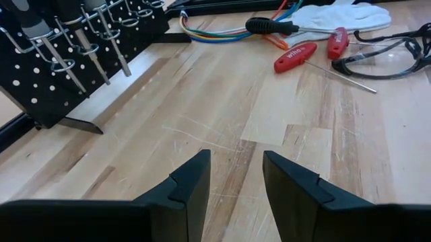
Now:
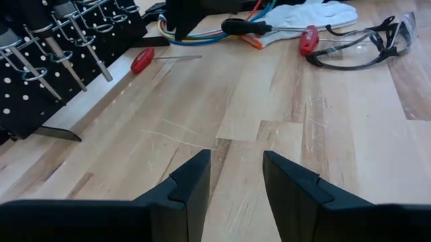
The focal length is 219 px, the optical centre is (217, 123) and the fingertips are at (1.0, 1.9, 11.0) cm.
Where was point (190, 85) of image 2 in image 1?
[212, 84]
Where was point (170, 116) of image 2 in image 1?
[192, 114]
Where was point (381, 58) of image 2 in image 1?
[418, 66]
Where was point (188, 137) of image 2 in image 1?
[211, 137]
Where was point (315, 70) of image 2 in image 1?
[344, 76]
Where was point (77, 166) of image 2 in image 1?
[98, 159]
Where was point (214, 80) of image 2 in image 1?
[238, 80]
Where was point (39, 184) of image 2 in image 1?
[62, 174]
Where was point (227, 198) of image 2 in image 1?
[252, 202]
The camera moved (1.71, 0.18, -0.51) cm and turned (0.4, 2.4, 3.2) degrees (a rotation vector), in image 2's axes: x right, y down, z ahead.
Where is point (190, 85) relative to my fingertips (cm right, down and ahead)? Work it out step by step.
Match in image 1: (212, 84)
Lens distortion: small
Without the rotation = (212, 84) rotated by (-0.4, -2.4, -3.2) degrees = (201, 86)
Parallax in x = 201 - 190 = 11 px
Pixels from centre = 201 - 217 = -16 px
Depth = (focal length * move right - pixels from centre * move ahead) / parallax = (219 * 1.71 - (-16) * (-0.51)) / 11 = (374.49 - 8.16) / 11 = 366.33 / 11 = 33.3 cm
Right of the camera = (x - centre x) * depth / focal length = (190 - 217) * 33.3 / 219 = -4.1 cm
Down from the camera = (y - centre y) * depth / focal length = (85 - 123) * 33.3 / 219 = -5.8 cm
From the fingertips = (right, down, depth) - fingertips = (-4.1, -5.8, 33.3) - (1.0, 1.9, 11.0) = (-5.1, -7.7, 22.3) cm
Between the fingers? no
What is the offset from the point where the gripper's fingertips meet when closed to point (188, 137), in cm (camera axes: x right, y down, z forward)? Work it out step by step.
Match in image 1: (211, 137)
Lens distortion: small
Without the rotation = (211, 137) rotated by (-0.4, -2.4, -3.2) degrees = (203, 139)
Parallax in x = 203 - 188 = 15 px
Pixels from centre = 203 - 217 = -14 px
Depth = (focal length * move right - pixels from centre * move ahead) / parallax = (219 * 1.71 - (-14) * (-0.51)) / 15 = (374.49 - 7.14) / 15 = 367.35 / 15 = 24.5 cm
Right of the camera = (x - centre x) * depth / focal length = (188 - 217) * 24.5 / 219 = -3.2 cm
Down from the camera = (y - centre y) * depth / focal length = (137 - 123) * 24.5 / 219 = 1.6 cm
From the fingertips = (right, down, depth) - fingertips = (-3.2, 1.6, 24.5) - (1.0, 1.9, 11.0) = (-4.2, -0.3, 13.5) cm
Between the fingers? no
